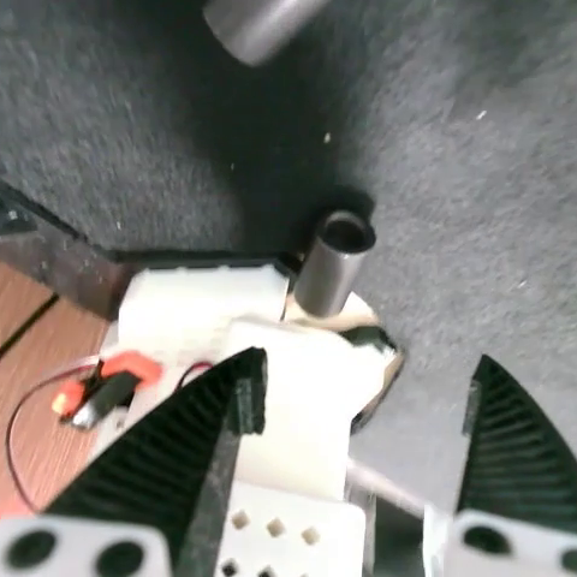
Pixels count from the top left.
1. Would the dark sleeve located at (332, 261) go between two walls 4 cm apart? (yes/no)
yes
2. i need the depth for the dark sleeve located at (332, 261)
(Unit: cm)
15.5 cm
